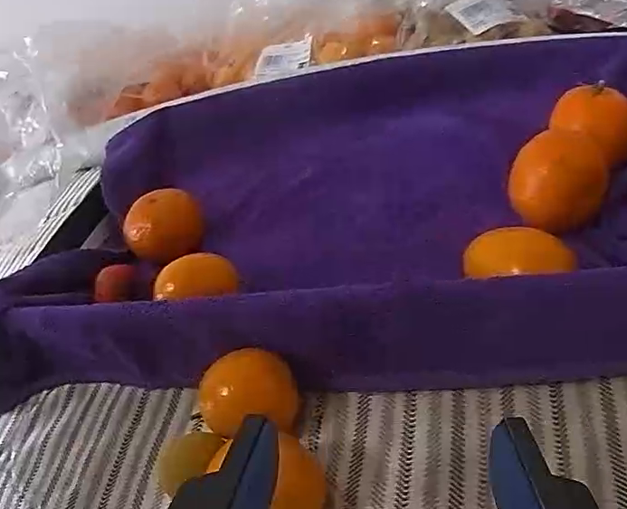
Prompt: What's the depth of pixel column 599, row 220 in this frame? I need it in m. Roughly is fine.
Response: 0.20 m.

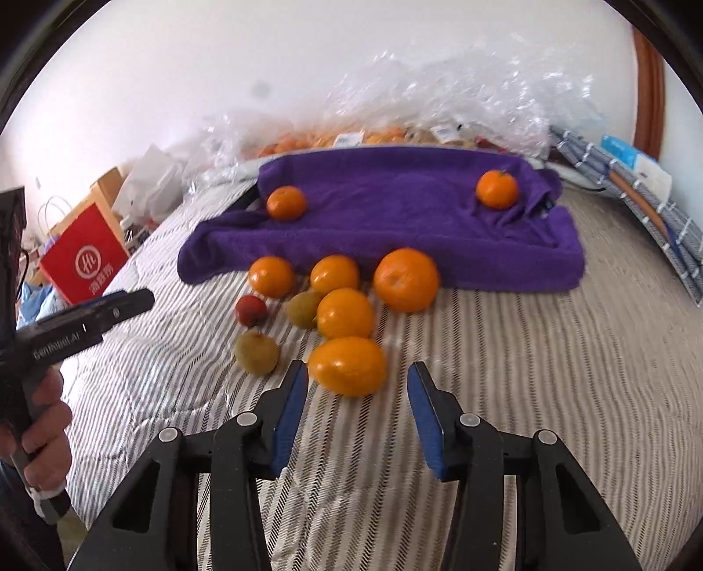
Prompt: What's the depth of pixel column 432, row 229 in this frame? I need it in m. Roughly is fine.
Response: 0.23 m.

